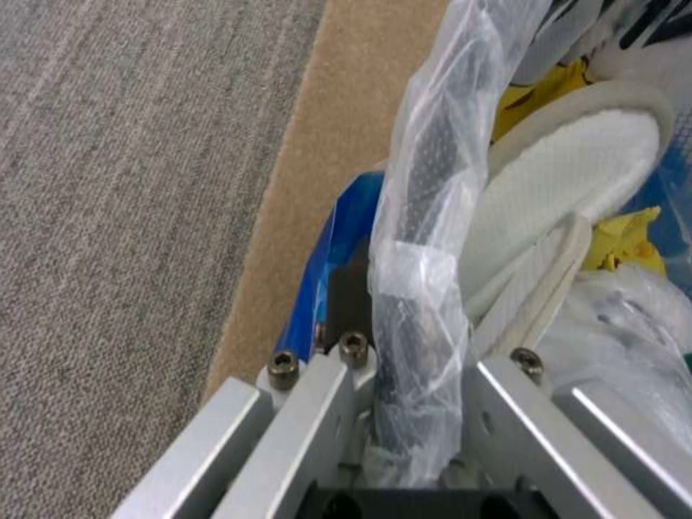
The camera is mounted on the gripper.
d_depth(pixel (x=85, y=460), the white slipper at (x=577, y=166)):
157 millimetres.
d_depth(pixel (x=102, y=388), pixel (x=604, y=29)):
189 millimetres.
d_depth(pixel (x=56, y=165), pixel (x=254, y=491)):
307 millimetres.
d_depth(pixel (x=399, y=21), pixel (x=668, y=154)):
343 millimetres.
